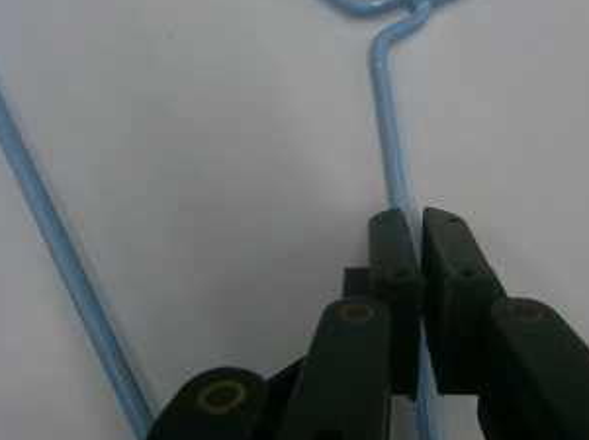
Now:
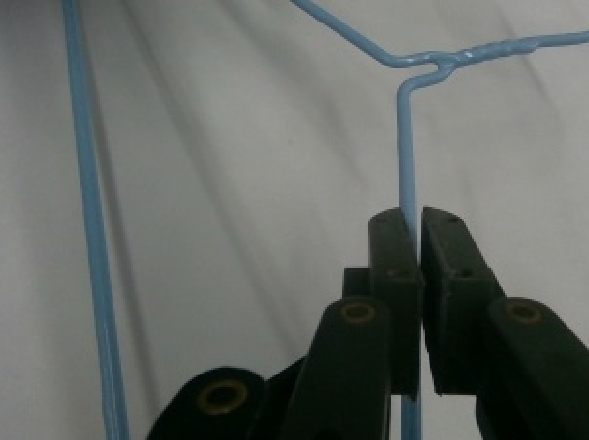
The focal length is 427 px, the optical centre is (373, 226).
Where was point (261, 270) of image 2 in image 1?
[133, 231]
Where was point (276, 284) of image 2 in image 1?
[157, 250]
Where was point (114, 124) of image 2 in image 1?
out of view
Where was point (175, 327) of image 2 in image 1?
[9, 322]
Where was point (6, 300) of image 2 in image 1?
out of view
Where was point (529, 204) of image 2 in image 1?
[546, 103]
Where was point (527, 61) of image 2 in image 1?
out of view
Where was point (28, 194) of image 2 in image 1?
out of view
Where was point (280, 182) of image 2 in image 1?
[159, 99]
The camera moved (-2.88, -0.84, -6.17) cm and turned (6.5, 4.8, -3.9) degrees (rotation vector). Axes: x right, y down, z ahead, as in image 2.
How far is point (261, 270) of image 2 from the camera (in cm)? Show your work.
Match in image 1: (133, 231)
Lens distortion: small
Without the rotation = (133, 231) rotated by (-6.5, -4.8, 3.9) degrees = (80, 263)
Disparity in x = 80 − 261 = -181 px
Pixels from centre = 80 − 373 = -293 px
Depth = (focal length × move right − pixels from centre × move ahead) / disparity = (427 × (-2.88) − (-293) × (-6.17)) / (-181) = (-1229.76 − 1807.81) / (-181) = -3037.57 / (-181) = 16.8 cm
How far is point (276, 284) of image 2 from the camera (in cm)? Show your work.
Match in image 1: (157, 250)
Lens distortion: small
Without the rotation = (157, 250) rotated by (-6.5, -4.8, 3.9) degrees = (104, 284)
Disparity in x = 104 − 276 = -172 px
Pixels from centre = 104 − 373 = -269 px
Depth = (focal length × move right − pixels from centre × move ahead) / disparity = (427 × (-2.88) − (-269) × (-6.17)) / (-172) = (-1229.76 − 1659.73) / (-172) = -2889.49 / (-172) = 16.8 cm
